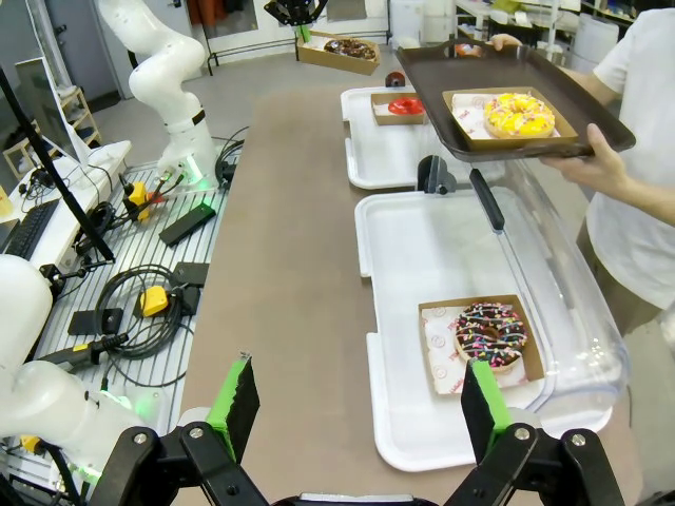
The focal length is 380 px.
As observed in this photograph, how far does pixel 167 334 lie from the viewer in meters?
0.711

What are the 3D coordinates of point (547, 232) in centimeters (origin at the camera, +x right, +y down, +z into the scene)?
(22.3, -3.1, 37.7)

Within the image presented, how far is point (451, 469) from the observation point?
38.0 centimetres

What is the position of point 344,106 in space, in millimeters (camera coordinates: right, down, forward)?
(3, -392, 922)

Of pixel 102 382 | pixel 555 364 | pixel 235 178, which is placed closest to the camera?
pixel 555 364

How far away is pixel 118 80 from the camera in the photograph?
3.451 meters

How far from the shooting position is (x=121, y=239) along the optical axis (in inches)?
36.27

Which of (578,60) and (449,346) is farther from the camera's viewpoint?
(578,60)

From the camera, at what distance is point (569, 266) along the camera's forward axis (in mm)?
354

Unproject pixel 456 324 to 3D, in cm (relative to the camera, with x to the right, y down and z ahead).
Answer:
(14.6, 8.1, 47.4)

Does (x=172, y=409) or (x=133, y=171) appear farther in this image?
(x=133, y=171)

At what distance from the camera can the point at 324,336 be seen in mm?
519

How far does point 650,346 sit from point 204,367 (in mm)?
1802

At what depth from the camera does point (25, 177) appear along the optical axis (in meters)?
1.105

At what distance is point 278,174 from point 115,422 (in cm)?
57.2

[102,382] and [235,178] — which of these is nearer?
[102,382]

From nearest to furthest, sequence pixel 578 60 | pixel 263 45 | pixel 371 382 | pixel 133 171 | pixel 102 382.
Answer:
1. pixel 371 382
2. pixel 102 382
3. pixel 133 171
4. pixel 578 60
5. pixel 263 45

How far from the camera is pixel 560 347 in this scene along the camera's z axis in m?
0.287

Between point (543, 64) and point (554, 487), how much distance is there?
2.299ft

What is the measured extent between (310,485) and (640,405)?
1.493m

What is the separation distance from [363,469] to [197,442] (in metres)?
0.368

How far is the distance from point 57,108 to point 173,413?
0.820m

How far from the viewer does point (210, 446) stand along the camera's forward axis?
8.5 centimetres
